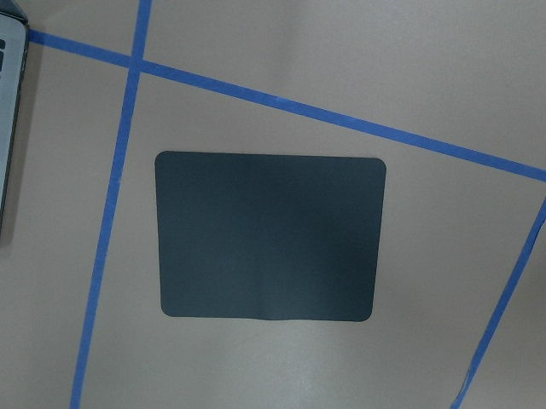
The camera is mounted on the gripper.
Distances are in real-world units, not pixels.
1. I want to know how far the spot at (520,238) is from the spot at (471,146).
106mm.
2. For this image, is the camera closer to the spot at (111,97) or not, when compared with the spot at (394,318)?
Yes.
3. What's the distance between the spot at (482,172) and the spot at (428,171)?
50mm.
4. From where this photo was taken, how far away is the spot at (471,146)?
353mm.
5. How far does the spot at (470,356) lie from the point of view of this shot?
409mm.
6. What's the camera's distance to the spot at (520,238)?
377mm.
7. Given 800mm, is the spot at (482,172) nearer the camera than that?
Yes.
